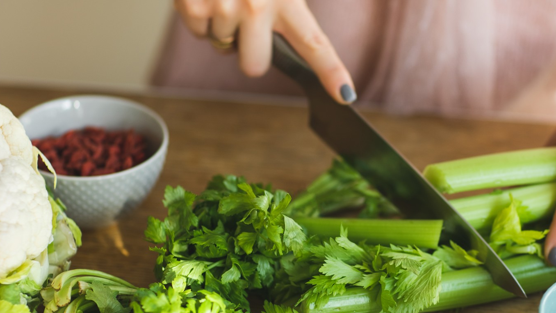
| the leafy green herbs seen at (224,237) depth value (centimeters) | 51.4 |
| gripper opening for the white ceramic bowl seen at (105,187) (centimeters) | 10.6 |
